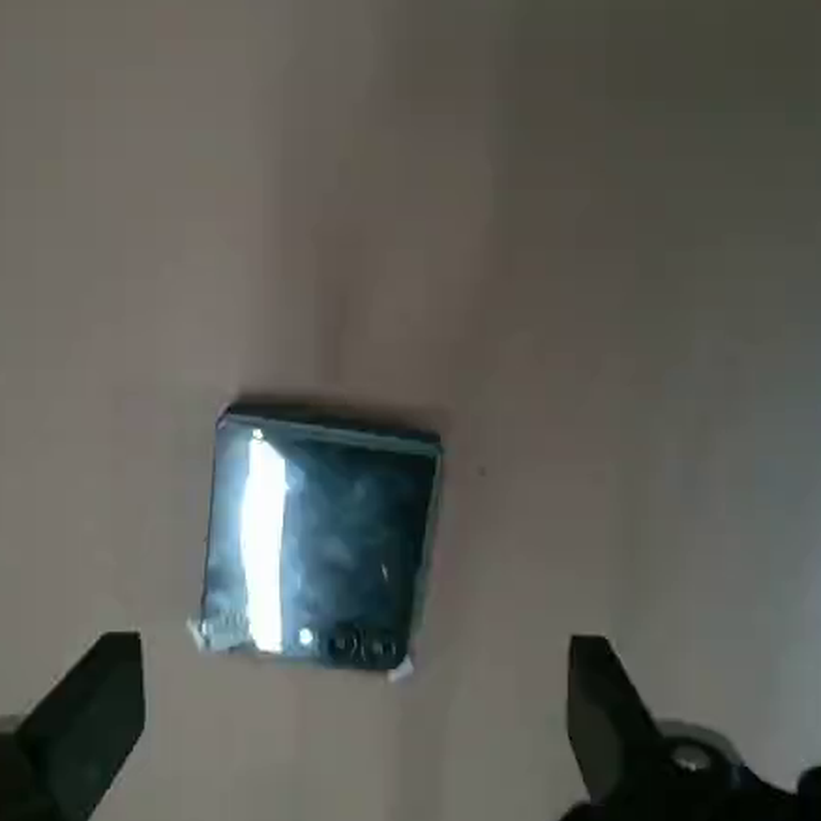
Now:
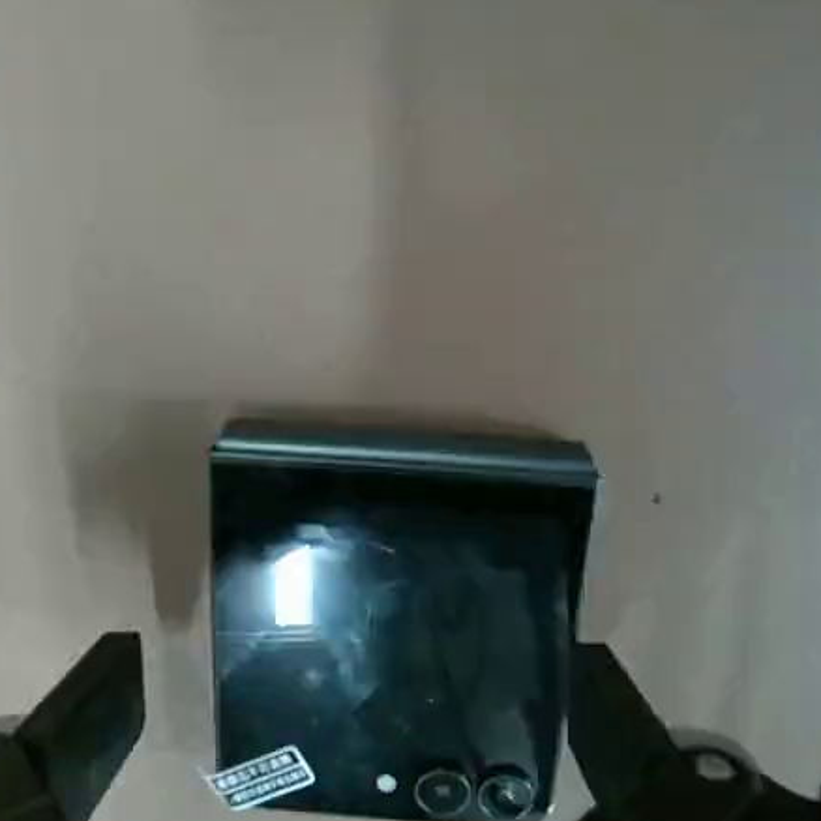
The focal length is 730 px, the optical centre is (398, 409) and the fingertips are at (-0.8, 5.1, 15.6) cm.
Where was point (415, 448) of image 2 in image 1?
[340, 430]
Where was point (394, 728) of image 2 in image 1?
[314, 602]
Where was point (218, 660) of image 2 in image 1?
[208, 554]
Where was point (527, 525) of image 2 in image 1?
[399, 478]
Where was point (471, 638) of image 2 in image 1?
[365, 547]
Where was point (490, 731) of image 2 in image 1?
[373, 606]
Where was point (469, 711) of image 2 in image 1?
[361, 593]
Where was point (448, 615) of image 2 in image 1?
[353, 533]
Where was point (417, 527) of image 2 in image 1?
[337, 477]
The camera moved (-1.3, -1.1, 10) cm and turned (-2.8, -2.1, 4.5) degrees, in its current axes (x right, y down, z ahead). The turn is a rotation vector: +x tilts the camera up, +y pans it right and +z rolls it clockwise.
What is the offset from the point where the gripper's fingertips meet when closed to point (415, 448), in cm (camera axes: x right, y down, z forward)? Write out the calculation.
Match in image 1: (340, 430)
Lens distortion: small
Without the rotation = (340, 430) rotated by (2.8, 2.1, -4.5) degrees = (367, 398)
Shift in y = 398 - 448 = -50 px
Pixels from centre = 398 - 409 = -11 px
Depth = (focal length * move down - pixels from centre * move ahead) / shift = (730 * (-1.1) - (-11) * 10) / (-50) = (-803 - (-110)) / (-50) = -693 / (-50) = 13.9 cm
Right of the camera = (x - centre x) * depth / focal length = (415 - 398) * 13.9 / 730 = 0.3 cm
Down from the camera = (y - centre y) * depth / focal length = (448 - 409) * 13.9 / 730 = 0.7 cm
From the fingertips = (right, down, depth) - fingertips = (0.3, 0.7, 13.9) - (-0.8, 5.1, 15.6) = (1.1, -4.4, -1.7) cm
Between the fingers? no
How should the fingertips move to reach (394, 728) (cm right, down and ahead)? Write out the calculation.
Match in image 1: (314, 602)
Lens distortion: small
Without the rotation = (314, 602) rotated by (2.8, 2.1, -4.5) degrees = (356, 569)
Shift in y = 569 - 728 = -159 px
Pixels from centre = 569 - 409 = 160 px
Depth = (focal length * move down - pixels from centre * move ahead) / shift = (730 * (-1.1) - 160 * 10) / (-159) = (-803 - 1600) / (-159) = -2403 / (-159) = 15.1 cm
Right of the camera = (x - centre x) * depth / focal length = (394 - 398) * 15.1 / 730 = -0.1 cm
Down from the camera = (y - centre y) * depth / focal length = (728 - 409) * 15.1 / 730 = 6.6 cm
From the fingertips = (right, down, depth) - fingertips = (-0.1, 6.6, 15.1) - (-0.8, 5.1, 15.6) = (0.7, 1.5, -0.5) cm
Between the fingers? maybe
